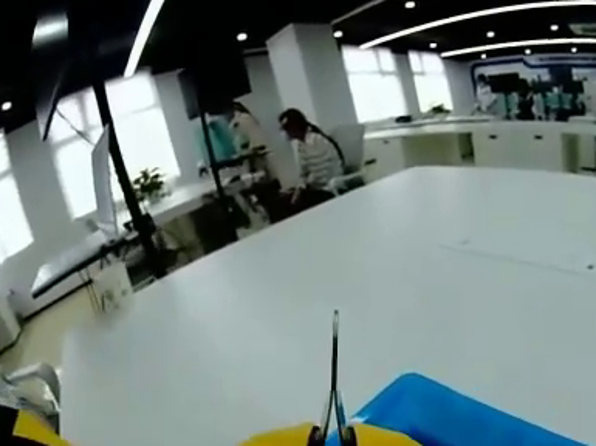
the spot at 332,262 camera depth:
511 millimeters
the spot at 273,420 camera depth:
233 millimeters
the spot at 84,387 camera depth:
332 millimeters
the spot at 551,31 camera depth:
3689 millimeters
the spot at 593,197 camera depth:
484 millimeters
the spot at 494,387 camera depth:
196 millimeters
